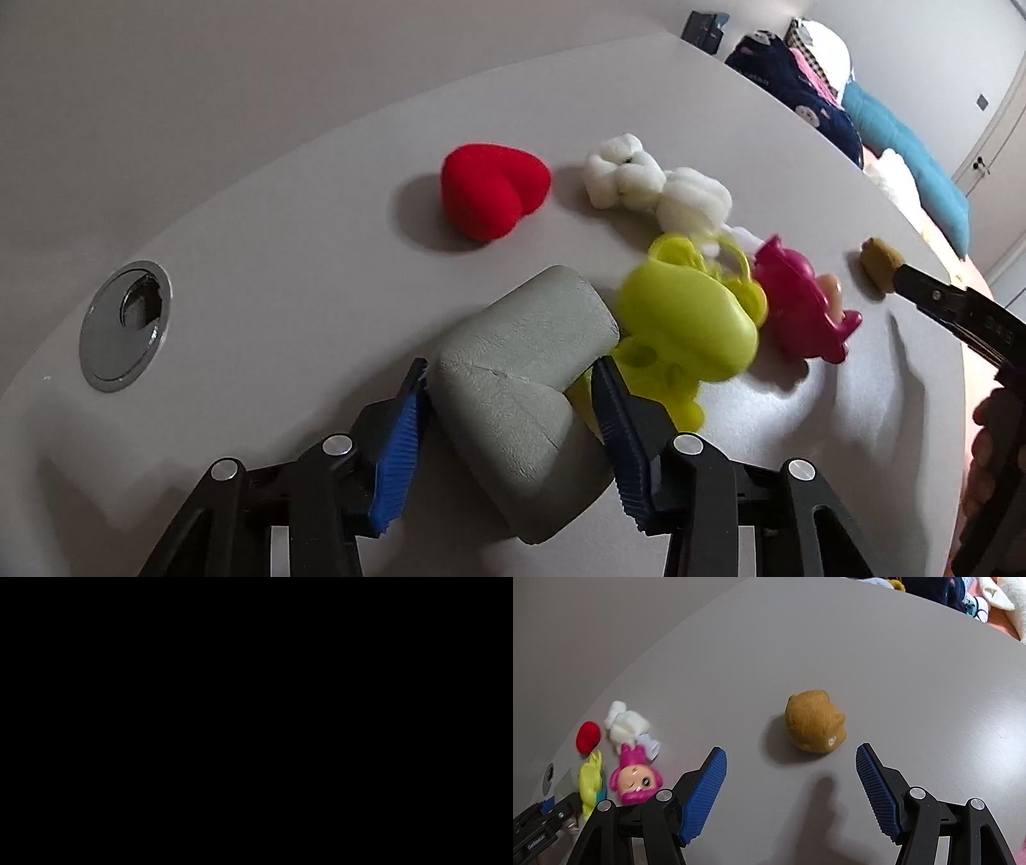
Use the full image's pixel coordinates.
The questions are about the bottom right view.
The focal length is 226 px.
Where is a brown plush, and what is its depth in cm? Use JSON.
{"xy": [815, 722], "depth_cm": 13.5}
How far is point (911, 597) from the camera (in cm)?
24.1
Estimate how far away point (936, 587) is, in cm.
33.2
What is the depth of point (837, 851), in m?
0.11
